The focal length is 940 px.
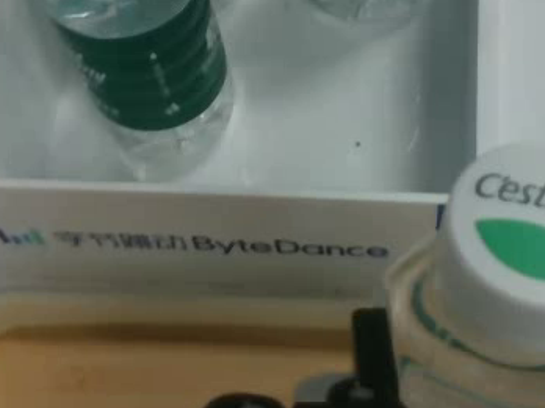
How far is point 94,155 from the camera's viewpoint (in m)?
0.432

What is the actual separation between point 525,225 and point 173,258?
245 mm

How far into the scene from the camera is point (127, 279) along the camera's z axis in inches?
15.68

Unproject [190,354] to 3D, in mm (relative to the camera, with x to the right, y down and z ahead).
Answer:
(-33, 60, 382)

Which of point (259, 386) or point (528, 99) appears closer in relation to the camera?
point (528, 99)

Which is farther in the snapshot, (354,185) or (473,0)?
(354,185)

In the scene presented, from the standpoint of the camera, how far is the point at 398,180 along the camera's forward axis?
40.8 centimetres

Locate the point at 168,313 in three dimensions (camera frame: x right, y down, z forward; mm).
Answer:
(-42, 44, 387)

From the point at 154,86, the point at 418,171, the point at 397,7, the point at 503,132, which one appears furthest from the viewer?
the point at 397,7

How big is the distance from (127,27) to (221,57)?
6.4cm

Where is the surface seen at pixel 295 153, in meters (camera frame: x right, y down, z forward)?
(0.010, -0.022, 0.421)

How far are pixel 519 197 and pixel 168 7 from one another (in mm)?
218

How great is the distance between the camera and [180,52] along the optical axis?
362 mm

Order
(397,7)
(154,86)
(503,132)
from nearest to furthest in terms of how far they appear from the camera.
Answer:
(503,132) < (154,86) < (397,7)

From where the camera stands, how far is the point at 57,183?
1.110 ft

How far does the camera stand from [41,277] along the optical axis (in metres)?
0.406

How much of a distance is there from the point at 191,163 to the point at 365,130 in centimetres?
7.9

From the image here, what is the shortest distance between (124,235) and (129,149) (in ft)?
0.207

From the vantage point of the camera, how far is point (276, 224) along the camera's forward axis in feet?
1.124

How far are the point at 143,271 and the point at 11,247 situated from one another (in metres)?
0.051

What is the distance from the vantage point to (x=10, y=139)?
398 millimetres

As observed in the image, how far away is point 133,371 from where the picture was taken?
1.252 ft

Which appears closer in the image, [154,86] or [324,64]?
[154,86]
